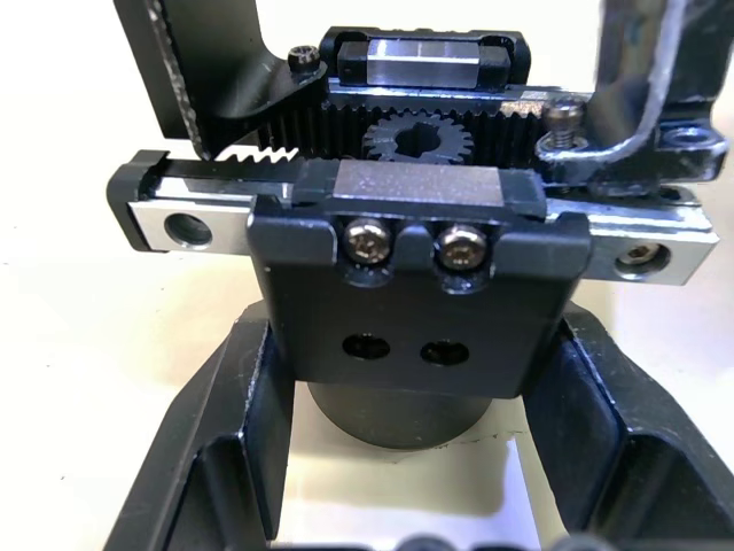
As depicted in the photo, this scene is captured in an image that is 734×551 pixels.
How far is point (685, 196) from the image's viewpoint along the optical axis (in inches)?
2.39

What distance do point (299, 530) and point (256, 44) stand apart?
8.9 centimetres

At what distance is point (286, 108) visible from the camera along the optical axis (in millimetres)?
71

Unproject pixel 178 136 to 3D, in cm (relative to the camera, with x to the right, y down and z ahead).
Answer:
(-2.7, -2.0, 6.5)

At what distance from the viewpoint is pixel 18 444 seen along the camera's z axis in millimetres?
95

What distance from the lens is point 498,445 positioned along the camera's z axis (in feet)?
0.320

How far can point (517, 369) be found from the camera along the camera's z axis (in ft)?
0.205

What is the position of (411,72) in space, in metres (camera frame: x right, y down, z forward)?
(0.008, -0.034, 0.076)

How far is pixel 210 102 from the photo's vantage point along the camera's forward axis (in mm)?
60

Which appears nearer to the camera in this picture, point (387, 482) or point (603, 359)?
point (603, 359)

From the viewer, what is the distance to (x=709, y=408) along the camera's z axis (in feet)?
0.326

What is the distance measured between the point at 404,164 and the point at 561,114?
0.025 metres

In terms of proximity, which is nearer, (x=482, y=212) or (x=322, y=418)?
(x=482, y=212)

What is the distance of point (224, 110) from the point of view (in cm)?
6.3

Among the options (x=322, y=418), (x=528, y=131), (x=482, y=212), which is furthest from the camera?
(x=322, y=418)

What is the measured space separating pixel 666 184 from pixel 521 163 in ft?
0.077

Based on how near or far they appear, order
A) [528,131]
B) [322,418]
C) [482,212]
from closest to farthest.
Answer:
[482,212] < [528,131] < [322,418]

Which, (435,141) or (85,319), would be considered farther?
(85,319)

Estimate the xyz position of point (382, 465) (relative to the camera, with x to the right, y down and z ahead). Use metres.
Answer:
(0.004, 0.040, 0.095)

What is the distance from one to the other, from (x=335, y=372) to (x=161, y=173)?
0.126 ft

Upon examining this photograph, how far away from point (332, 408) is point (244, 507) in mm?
29

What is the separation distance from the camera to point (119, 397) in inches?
3.99
